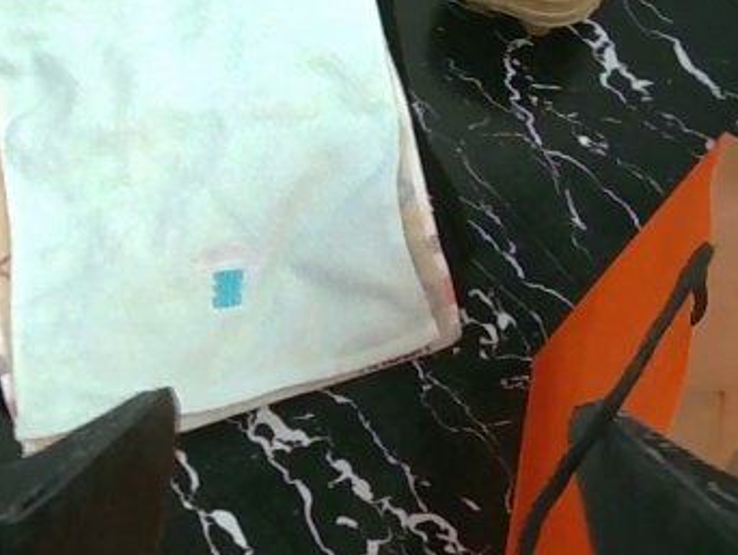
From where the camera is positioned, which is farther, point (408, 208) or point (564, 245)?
point (564, 245)

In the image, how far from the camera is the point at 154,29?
1.604 feet

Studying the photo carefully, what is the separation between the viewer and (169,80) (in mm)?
482

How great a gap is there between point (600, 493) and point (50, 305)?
395mm

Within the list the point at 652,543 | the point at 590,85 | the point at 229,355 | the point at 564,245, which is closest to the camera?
the point at 652,543

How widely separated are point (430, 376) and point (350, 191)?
115 millimetres

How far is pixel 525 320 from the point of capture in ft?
1.626

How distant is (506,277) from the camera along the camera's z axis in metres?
0.505

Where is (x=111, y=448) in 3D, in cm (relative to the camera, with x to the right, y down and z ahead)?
(-3.6, 2.4, 11.6)

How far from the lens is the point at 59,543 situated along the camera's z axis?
98mm

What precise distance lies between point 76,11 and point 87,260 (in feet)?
0.478

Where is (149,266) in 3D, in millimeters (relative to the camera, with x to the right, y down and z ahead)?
(-121, -6, 468)

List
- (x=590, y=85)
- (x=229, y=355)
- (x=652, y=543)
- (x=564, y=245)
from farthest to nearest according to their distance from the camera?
1. (x=590, y=85)
2. (x=564, y=245)
3. (x=229, y=355)
4. (x=652, y=543)

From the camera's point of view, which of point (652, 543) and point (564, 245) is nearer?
point (652, 543)

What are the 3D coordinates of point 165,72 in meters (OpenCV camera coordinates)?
(-0.116, -0.116, 0.483)

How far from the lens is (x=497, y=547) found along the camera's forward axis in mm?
453

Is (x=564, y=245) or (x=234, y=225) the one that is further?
(x=564, y=245)

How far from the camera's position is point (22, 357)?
17.87 inches

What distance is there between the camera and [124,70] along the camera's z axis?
0.485 m

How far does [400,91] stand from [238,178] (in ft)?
0.350

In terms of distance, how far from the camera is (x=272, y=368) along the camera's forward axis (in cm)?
46.3

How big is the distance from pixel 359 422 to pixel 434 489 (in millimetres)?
56

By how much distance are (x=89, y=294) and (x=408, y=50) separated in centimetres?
25.7
